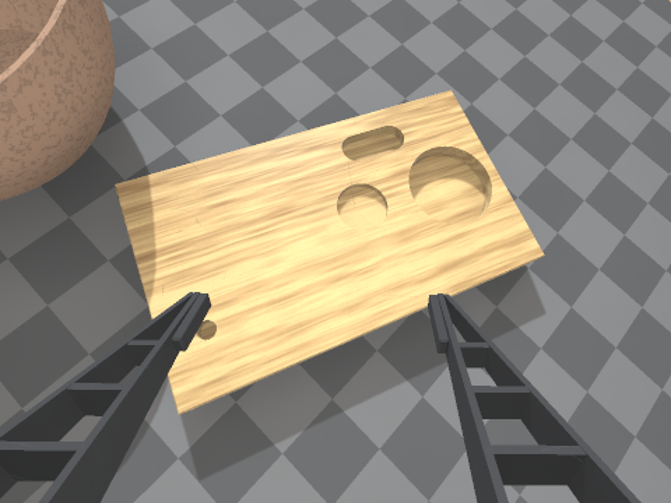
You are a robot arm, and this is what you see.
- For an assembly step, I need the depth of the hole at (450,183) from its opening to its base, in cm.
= 0.8
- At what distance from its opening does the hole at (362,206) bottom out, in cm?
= 0.3
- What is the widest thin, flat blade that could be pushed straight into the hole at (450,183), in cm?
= 3.9
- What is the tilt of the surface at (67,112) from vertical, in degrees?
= 11
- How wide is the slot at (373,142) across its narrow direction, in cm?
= 1.3
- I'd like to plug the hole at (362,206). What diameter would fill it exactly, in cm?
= 2.2
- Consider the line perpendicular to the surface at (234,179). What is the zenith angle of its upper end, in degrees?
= 0
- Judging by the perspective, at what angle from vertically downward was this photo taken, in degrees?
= 17
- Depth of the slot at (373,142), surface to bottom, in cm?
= 0.6
